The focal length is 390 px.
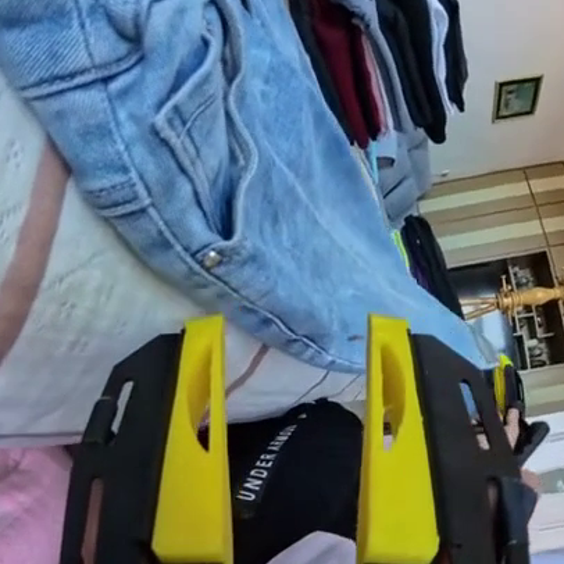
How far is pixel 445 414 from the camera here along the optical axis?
8.3 centimetres

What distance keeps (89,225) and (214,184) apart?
6.8 centimetres

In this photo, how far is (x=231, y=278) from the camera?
0.217 m

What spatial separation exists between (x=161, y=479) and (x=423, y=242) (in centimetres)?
122.5

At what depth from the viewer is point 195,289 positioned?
8.64 inches

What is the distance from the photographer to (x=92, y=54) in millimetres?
139

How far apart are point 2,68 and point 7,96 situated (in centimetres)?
1.3

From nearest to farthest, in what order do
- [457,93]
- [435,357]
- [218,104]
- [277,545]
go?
[435,357]
[218,104]
[277,545]
[457,93]

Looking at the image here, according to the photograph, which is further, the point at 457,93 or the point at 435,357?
the point at 457,93

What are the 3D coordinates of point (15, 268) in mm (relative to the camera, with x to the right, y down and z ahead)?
(-117, -8, 149)

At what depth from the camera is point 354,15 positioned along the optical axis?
1.931 ft

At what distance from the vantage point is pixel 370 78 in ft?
2.290

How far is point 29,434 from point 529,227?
16.912ft

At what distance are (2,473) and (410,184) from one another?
13.229 feet

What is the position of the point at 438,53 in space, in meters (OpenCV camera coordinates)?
(0.291, -0.435, 0.636)

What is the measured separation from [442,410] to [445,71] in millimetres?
801

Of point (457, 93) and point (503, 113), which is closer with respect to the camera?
point (457, 93)

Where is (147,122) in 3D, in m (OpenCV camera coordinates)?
(-0.060, -0.073, 0.164)

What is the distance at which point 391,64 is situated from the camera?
0.641m

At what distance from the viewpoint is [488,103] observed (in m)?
3.304

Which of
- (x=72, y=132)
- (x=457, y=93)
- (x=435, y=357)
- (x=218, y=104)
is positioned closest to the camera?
(x=435, y=357)

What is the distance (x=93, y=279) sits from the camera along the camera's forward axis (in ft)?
0.618

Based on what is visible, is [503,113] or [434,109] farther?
[503,113]
